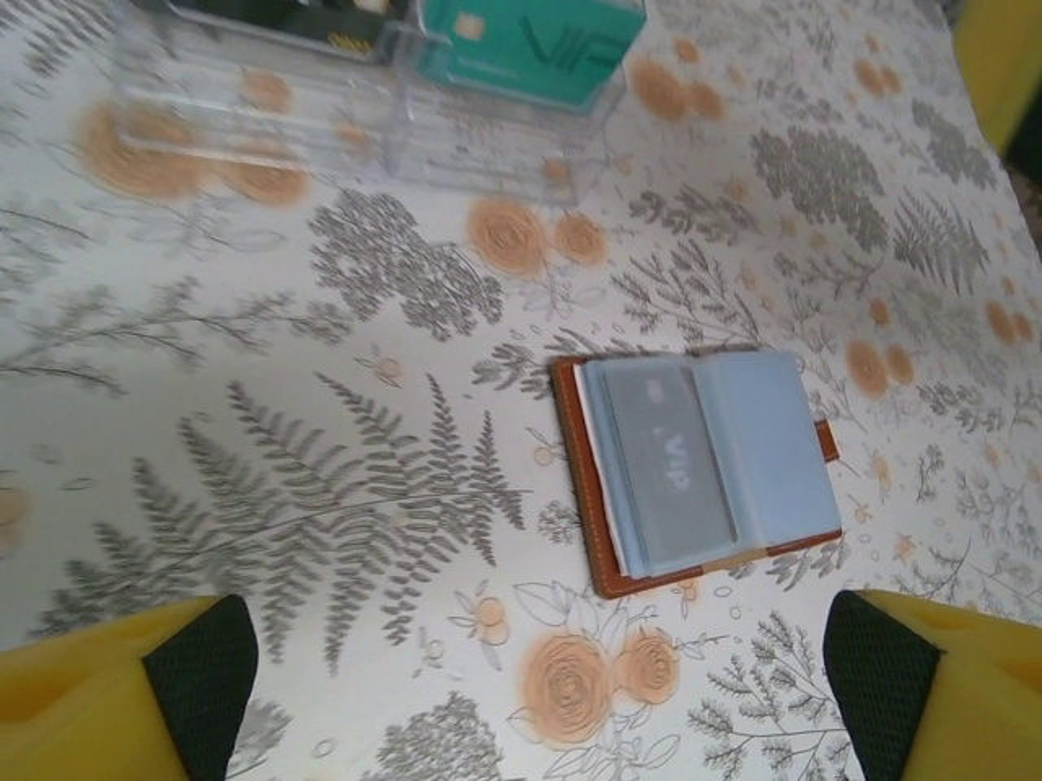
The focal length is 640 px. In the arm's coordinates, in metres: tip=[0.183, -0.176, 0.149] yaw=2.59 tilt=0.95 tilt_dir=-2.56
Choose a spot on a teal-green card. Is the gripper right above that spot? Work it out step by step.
Teal-green card: pixel (521, 36)
Going straight down, the gripper lands at: (322, 634)
Offset right in the picture ≈ 0.044 m
Offset up in the picture ≈ 0.230 m
Picture right, in the arm's axes = (cos(yaw), sin(yaw)) = (cos(2.59), sin(2.59)) = (-0.852, 0.524)
Picture up, in the arm's axes = (-sin(yaw), cos(yaw)) = (-0.524, -0.852)
Move = offset right × picture right + offset up × picture up = 0.044 × (-0.852, 0.524) + 0.230 × (-0.524, -0.852) = (-0.158, -0.173) m
Goal = tip + move = (0.183, -0.176) + (-0.158, -0.173) = (0.025, -0.349) m
Length of the move = √((-0.158)² + (-0.173)²) = 0.234 m
Lined up (within 0.02 m)? 0.234 ≥ 0.02, so no
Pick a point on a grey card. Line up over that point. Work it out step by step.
Grey card: pixel (656, 464)
Going straight down, the gripper lands at: (322, 634)
Offset right in the picture ≈ 0.136 m
Offset up in the picture ≈ 0.069 m
Picture right, in the arm's axes = (cos(yaw), sin(yaw)) = (cos(2.59), sin(2.59)) = (-0.852, 0.524)
Picture up, in the arm's axes = (-sin(yaw), cos(yaw)) = (-0.524, -0.852)
Move = offset right × picture right + offset up × picture up = 0.136 × (-0.852, 0.524) + 0.069 × (-0.524, -0.852) = (-0.152, 0.012) m
Goal = tip + move = (0.183, -0.176) + (-0.152, 0.012) = (0.031, -0.164) m
Length of the move = √((-0.152)² + 0.012²) = 0.152 m
Lined up to begin with (within 0.02 m)? 0.152 ≥ 0.02, so no
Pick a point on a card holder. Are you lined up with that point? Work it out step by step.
Card holder: pixel (692, 472)
Going straight down, the gripper lands at: (322, 634)
Offset right in the picture ≈ 0.156 m
Offset up in the picture ≈ 0.068 m
Picture right, in the arm's axes = (cos(yaw), sin(yaw)) = (cos(2.59), sin(2.59)) = (-0.852, 0.524)
Picture up, in the arm's axes = (-sin(yaw), cos(yaw)) = (-0.524, -0.852)
Move = offset right × picture right + offset up × picture up = 0.156 × (-0.852, 0.524) + 0.068 × (-0.524, -0.852) = (-0.169, 0.024) m
Goal = tip + move = (0.183, -0.176) + (-0.169, 0.024) = (0.014, -0.152) m
Length of the move = √((-0.169)² + 0.024²) = 0.171 m
Lined up (within 0.02 m)? 0.171 ≥ 0.02, so no
